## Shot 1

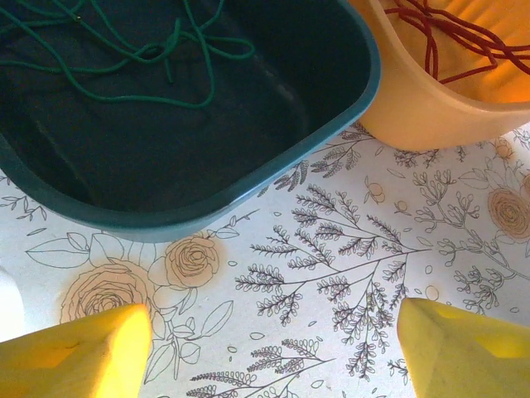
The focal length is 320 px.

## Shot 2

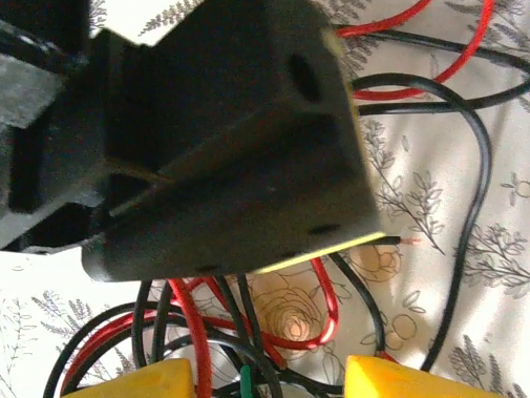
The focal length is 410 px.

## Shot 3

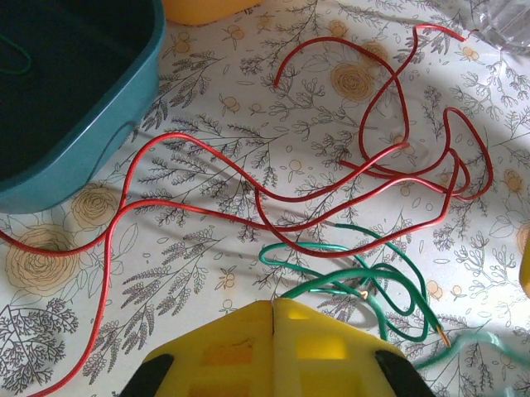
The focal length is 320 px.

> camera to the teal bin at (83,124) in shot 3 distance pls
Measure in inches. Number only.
6.0
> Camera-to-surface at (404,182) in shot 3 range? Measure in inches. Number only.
10.0
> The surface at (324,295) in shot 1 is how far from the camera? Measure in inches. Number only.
6.7
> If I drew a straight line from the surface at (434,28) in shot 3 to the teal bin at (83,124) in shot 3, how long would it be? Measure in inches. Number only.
12.7
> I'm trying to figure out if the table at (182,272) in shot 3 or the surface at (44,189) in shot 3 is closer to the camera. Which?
surface at (44,189) in shot 3
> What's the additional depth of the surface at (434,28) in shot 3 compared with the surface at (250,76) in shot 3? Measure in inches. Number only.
2.1
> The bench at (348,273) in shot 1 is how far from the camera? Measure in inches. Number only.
7.1
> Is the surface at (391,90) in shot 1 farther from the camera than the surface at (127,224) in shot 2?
Yes.
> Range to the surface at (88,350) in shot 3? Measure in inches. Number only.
7.0
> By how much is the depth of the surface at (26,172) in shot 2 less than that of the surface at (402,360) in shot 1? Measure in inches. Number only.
4.2
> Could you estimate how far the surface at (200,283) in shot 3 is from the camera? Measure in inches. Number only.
8.0
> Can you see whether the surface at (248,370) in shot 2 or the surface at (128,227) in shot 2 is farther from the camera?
surface at (248,370) in shot 2
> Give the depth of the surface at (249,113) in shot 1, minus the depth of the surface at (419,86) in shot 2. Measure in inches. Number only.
2.0
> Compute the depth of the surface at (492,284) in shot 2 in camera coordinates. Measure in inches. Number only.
5.5
